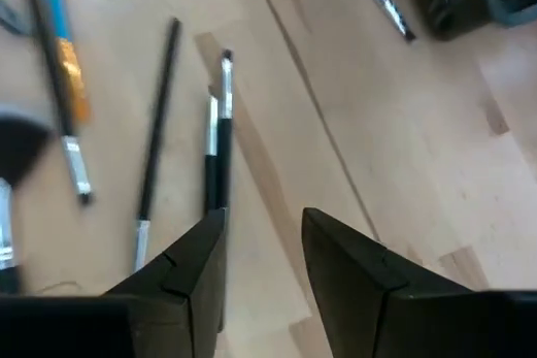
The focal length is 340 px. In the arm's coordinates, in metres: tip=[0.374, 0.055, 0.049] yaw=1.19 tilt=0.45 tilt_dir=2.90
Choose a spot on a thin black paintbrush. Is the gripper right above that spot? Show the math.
Thin black paintbrush: at (175, 26)
Going straight down, the gripper lands at: (269, 219)
Offset right in the picture ≈ -0.049 m
Offset up in the picture ≈ 0.100 m
Picture right, in the arm's axes = (cos(yaw), sin(yaw)) = (cos(1.19), sin(1.19)) = (0.372, 0.928)
Picture up, in the arm's axes = (-sin(yaw), cos(yaw)) = (-0.928, 0.372)
Move = offset right * picture right + offset up * picture up = -0.049 * (0.372, 0.928) + 0.100 * (-0.928, 0.372) = (-0.111, -0.008) m
Target = tip + move = (0.374, 0.055) + (-0.111, -0.008) = (0.263, 0.047) m
Length of the move = sqrt((-0.111)^2 + (-0.008)^2) = 0.111 m
Lined up (within 0.02 m)? 0.111 >= 0.02, so no
